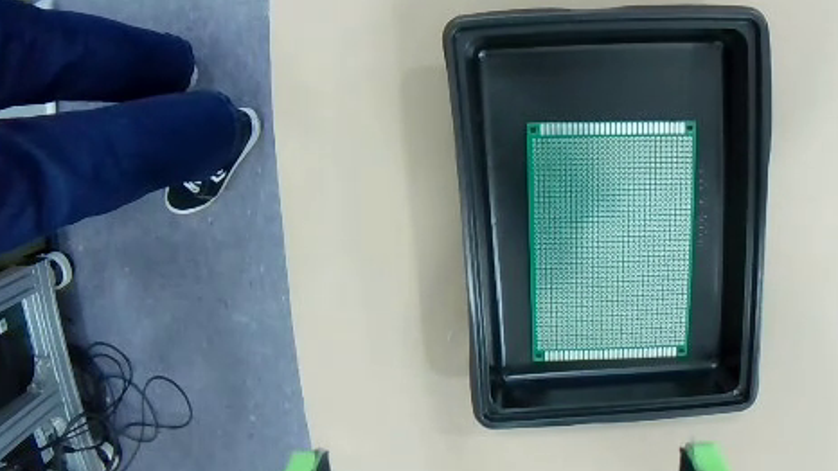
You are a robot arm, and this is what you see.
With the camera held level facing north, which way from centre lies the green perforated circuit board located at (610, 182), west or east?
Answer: East
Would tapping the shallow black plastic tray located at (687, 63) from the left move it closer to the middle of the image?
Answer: No
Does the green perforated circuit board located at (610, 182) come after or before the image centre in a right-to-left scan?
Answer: Before
